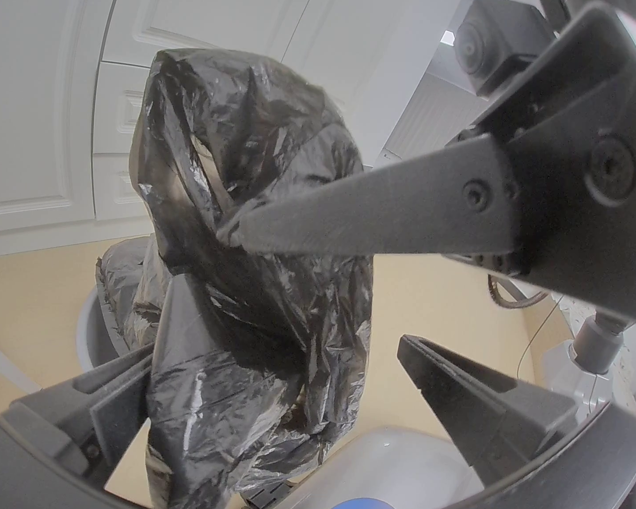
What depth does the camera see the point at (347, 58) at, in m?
0.559 m.
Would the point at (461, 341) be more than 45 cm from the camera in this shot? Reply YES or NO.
YES.
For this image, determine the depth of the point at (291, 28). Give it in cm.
38.9 cm.
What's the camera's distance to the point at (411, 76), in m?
1.745 m.
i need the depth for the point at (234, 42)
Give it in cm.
33.9 cm.
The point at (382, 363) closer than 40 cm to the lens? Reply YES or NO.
NO.
